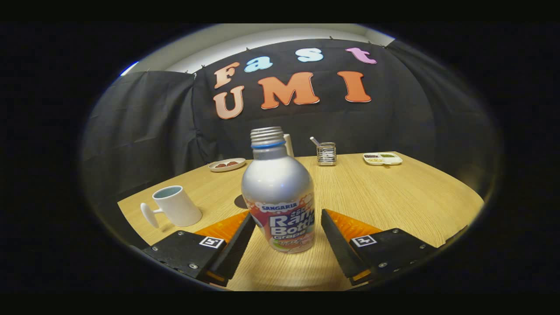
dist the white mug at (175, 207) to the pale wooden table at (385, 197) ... 43.5 cm
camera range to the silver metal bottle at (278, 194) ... 10.7 cm
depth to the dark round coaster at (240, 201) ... 34.0 cm
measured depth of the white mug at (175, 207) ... 20.7 cm
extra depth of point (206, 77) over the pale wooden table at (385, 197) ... 63.4 cm
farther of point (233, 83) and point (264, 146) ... Point (233, 83)
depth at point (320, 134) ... 84.9 cm
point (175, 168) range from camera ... 86.9 cm
